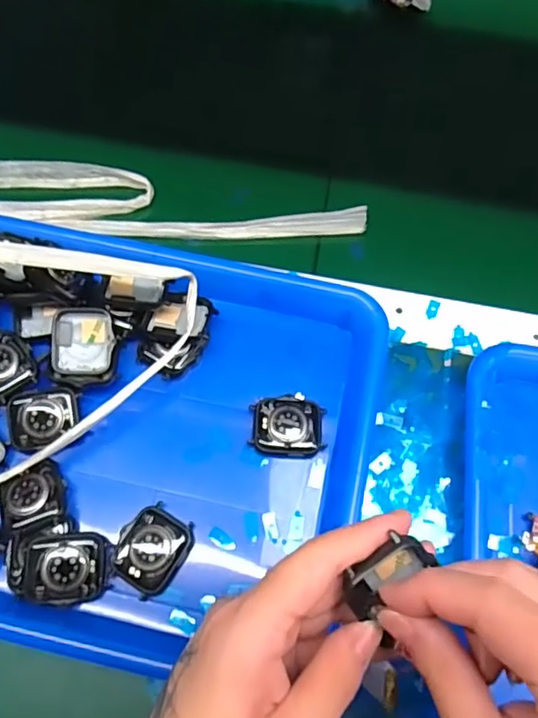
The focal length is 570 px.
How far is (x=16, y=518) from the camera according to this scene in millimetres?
326

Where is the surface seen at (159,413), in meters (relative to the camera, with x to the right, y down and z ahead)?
(-0.071, 0.035, 0.372)

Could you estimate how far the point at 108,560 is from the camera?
1.083 feet

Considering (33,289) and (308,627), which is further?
(33,289)

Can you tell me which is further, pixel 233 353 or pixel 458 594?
pixel 233 353

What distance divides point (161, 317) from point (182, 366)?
0.036 meters

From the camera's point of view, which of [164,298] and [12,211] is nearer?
[164,298]

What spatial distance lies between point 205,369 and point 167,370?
2.6 cm

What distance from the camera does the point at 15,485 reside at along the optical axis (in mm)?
335

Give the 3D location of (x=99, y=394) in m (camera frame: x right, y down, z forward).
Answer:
(-0.110, 0.023, 0.368)

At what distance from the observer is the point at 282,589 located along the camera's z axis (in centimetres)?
20.8

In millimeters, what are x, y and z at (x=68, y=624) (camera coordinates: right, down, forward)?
(-112, 148, 317)

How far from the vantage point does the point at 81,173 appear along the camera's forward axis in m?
0.450

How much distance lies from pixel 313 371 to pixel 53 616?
21.5cm

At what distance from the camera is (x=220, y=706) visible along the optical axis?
19.1 centimetres

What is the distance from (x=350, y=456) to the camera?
0.345 m

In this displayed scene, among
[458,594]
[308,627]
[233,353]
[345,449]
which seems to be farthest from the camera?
[233,353]

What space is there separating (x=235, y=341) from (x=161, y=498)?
11.5 centimetres

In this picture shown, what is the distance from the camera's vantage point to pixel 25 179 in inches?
17.56

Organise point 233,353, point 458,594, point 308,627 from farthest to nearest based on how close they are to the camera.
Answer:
point 233,353 → point 308,627 → point 458,594

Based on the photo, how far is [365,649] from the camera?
0.730ft

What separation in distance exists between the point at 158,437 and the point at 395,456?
153 millimetres

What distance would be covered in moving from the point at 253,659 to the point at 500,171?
3.071ft
